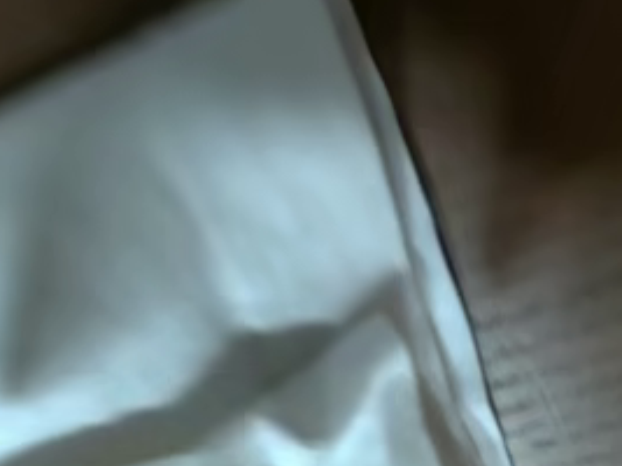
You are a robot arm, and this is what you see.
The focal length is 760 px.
> Depth of point <138, 327> from the viewer?
126 millimeters
> Let me know the depth of point <315, 122>.
110 millimeters
> Report the depth value at point <5, 287>.
126 millimeters
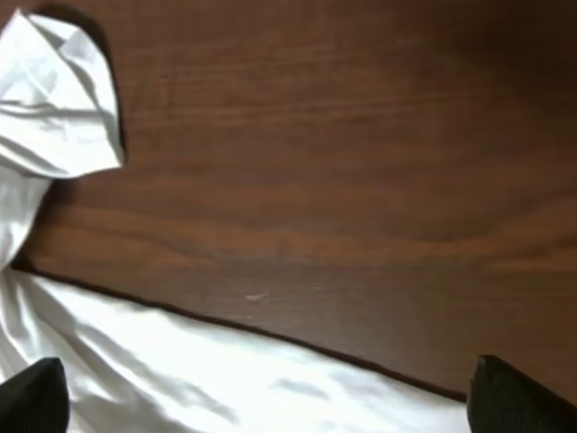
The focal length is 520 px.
> Depth of point <363, 232> from the viewer?
270 millimeters
> Let me know the depth of point <106, 234>.
301 millimeters
> Report the depth value at point <304, 224>.
276 millimeters
